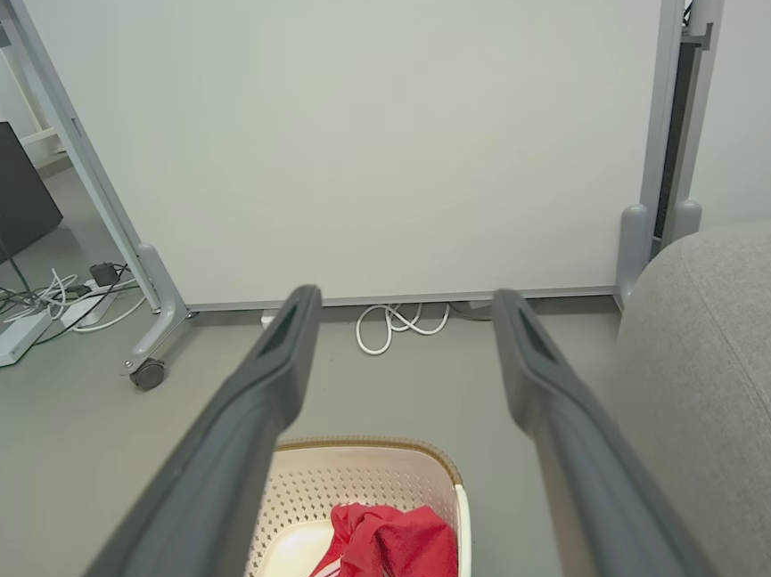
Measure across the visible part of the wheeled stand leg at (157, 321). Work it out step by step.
Real size ≈ 25.6 cm
Edge pixels: (149, 389), (165, 268)
Apparent size = √((165 - 149)² + (389 - 268)²) = 122 px
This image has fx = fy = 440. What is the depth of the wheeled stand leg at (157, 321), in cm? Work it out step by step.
Distance from the camera = focal length × real size / apparent size = 440 × 25.6 / 122 = 92.3 cm
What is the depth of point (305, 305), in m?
0.099
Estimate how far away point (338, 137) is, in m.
0.716
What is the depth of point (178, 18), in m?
0.646
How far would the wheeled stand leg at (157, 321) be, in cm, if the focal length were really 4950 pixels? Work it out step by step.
Distance from the camera = focal length × real size / apparent size = 4950 × 25.6 / 122 = 1038.7 cm
